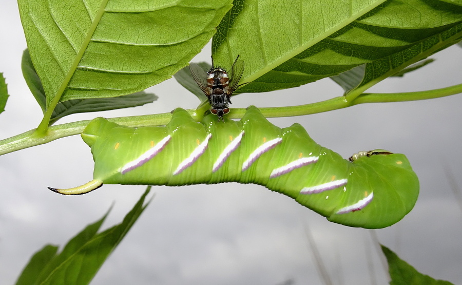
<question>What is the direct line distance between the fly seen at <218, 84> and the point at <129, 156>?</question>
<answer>Roughly 2.2 cm.</answer>
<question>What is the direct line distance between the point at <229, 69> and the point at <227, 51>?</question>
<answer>I'd say 0.4 cm.</answer>
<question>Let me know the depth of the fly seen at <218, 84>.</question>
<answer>Approximately 10.8 cm.</answer>
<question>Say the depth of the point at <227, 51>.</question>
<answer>10.9 cm from the camera.</answer>
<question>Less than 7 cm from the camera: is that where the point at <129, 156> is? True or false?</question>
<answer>false</answer>
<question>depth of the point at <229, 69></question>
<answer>I'd estimate 11.1 cm.</answer>
